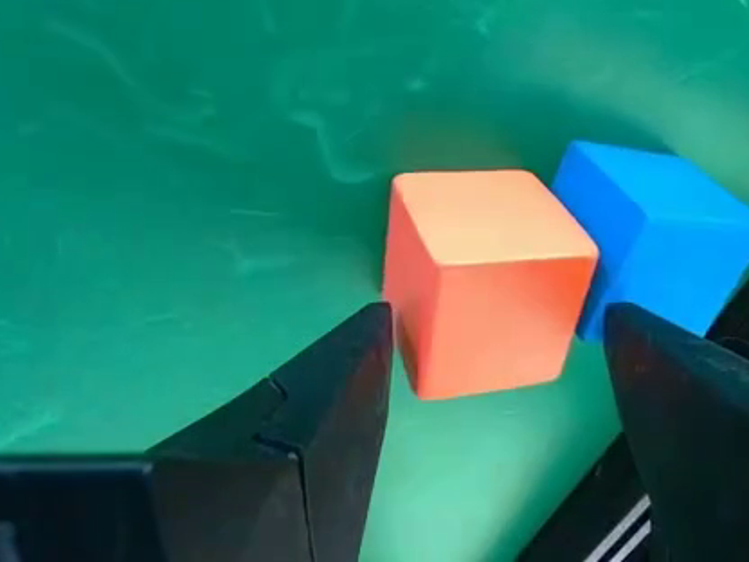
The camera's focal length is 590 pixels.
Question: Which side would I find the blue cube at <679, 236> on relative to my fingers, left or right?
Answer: Right.

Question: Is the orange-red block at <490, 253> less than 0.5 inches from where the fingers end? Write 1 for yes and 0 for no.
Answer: 0

